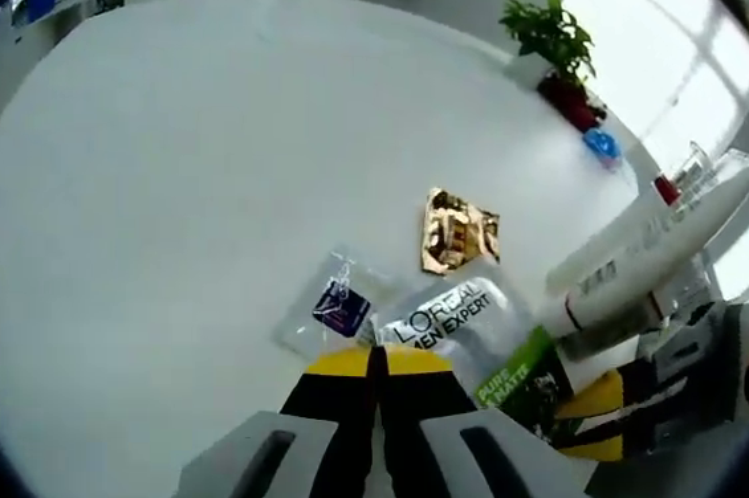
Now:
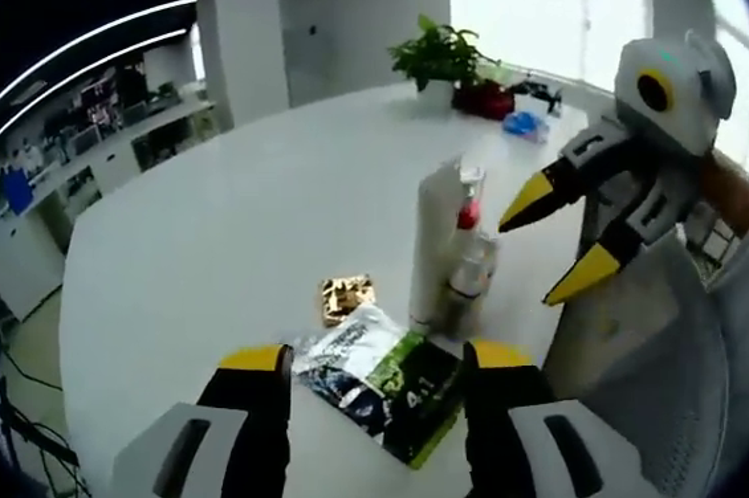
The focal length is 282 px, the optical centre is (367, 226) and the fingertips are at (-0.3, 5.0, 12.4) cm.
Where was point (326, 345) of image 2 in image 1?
[430, 303]
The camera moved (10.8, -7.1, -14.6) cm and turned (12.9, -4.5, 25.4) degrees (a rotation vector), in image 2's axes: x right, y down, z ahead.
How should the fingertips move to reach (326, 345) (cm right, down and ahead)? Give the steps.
Match in image 1: (430, 303)
Lens distortion: small
Without the rotation = (430, 303) rotated by (-12.9, 4.5, -25.4) degrees = (504, 333)
Shift in x = 504 - 326 = 178 px
Pixels from centre = 504 - 367 = 137 px
Depth = (focal length * move right - pixels from centre * move ahead) / shift = (282 * 10.8 - 137 * (-14.6)) / 178 = (3045.6 - (-2000.2)) / 178 = 5045.8 / 178 = 28.3 cm
Right of the camera: about -4.4 cm
Down from the camera: about 12.9 cm
Offset = (right, down, depth) - fingertips = (-4.4, 12.9, 28.3) - (-0.3, 5.0, 12.4) = (-4.1, 7.9, 15.9) cm
Between the fingers? no
